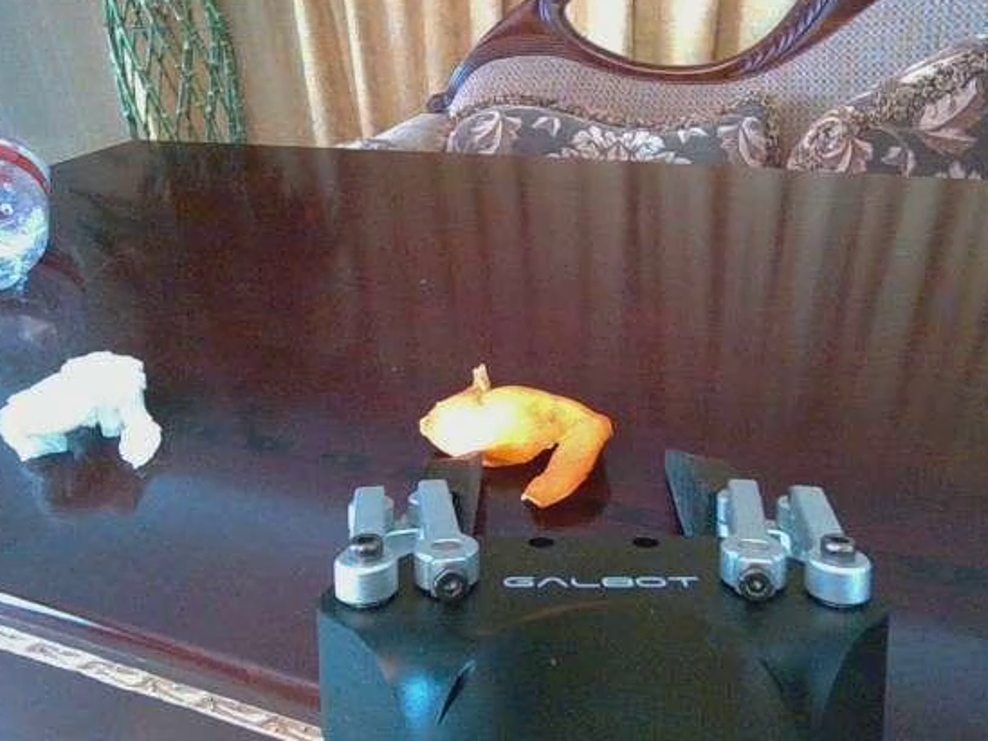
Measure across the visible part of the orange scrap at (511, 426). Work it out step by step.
True size ≈ 5.1 cm
Endpoints: (457, 394), (589, 473)
Size in the image = √((589 − 457)² + (473 − 394)²) = 154 px
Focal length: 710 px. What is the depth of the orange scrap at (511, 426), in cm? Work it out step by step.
Depth = focal length × true size / size in the image = 710 × 5.1 / 154 = 23.5 cm
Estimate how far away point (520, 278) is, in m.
0.358
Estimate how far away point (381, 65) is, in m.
2.336
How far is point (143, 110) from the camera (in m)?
1.843
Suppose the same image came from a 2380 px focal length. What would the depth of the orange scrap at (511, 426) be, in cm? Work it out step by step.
Depth = focal length × true size / size in the image = 2380 × 5.1 / 154 = 78.8 cm
